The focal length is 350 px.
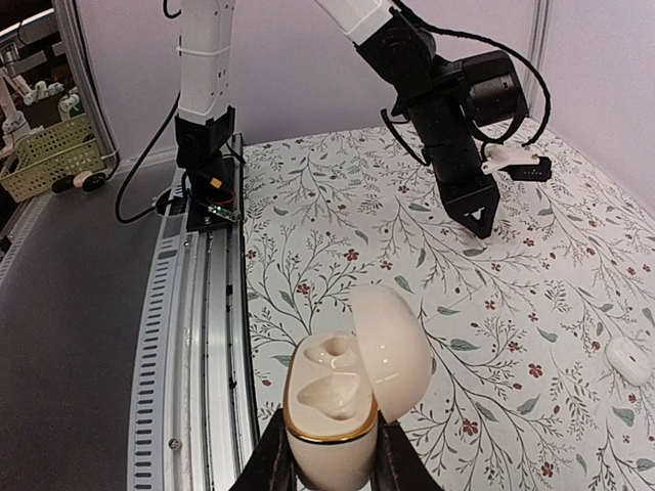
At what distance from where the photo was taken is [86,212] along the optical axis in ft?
1.803

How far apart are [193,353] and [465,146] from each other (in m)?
0.360

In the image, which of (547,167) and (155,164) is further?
(155,164)

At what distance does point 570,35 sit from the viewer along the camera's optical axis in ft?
1.823

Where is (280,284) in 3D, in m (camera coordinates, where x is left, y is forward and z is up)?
(0.056, 0.405, -0.048)

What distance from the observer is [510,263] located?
405 millimetres

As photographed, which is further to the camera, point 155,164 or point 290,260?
point 155,164

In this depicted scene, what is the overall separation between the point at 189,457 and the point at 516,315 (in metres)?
0.365

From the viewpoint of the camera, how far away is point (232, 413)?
0.289 metres

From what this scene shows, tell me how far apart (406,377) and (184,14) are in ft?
1.426

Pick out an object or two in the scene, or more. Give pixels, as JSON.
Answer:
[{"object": "case", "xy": [358, 348]}]

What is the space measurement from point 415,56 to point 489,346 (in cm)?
29.4

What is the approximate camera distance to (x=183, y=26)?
0.336 m

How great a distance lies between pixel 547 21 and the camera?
0.607m

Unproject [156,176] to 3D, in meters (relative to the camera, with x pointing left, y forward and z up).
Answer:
(0.337, 0.615, 0.131)

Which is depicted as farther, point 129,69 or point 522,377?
point 129,69

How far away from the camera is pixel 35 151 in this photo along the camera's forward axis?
72.1 centimetres

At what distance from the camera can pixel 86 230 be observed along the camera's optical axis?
19.98 inches
